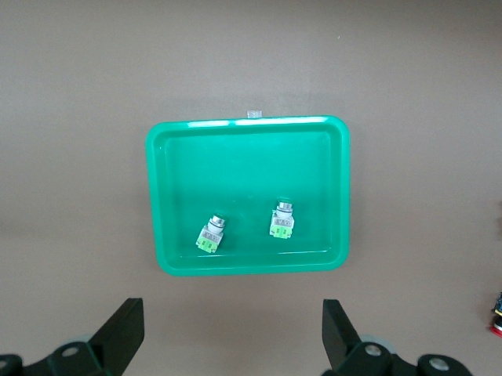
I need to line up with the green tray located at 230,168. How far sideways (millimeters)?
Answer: left by 29 mm
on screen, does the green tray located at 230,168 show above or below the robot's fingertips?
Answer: above
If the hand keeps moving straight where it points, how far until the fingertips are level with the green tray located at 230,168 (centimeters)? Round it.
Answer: approximately 37 cm
